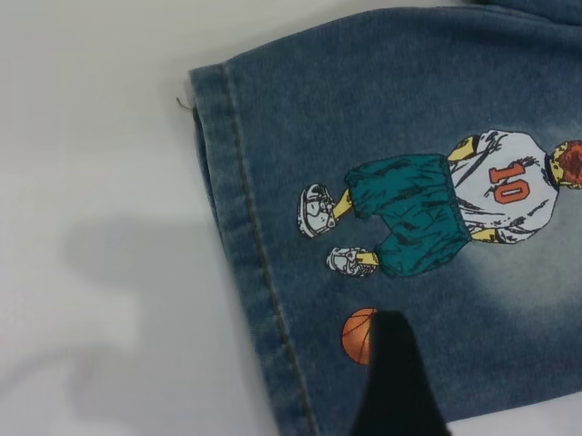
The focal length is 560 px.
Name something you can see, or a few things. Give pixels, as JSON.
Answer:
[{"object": "basketball", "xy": [356, 337]}]

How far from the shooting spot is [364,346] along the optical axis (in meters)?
0.208

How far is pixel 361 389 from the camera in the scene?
8.15 inches

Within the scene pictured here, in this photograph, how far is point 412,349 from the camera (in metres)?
0.108

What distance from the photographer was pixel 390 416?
0.086m
